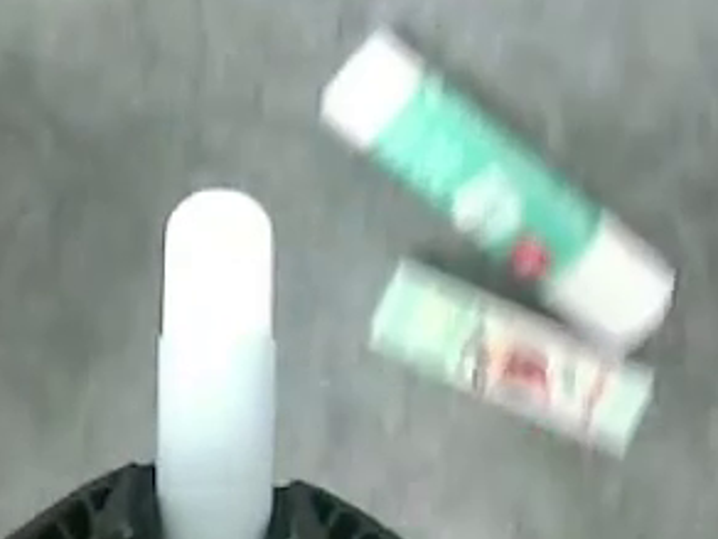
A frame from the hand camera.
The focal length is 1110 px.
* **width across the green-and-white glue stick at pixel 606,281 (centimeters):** 2.1
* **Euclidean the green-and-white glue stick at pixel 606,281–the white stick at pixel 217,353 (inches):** 5.1
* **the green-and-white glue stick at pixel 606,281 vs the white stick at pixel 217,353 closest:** white stick
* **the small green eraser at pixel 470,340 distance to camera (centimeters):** 22.8
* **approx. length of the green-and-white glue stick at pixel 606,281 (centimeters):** 8.3
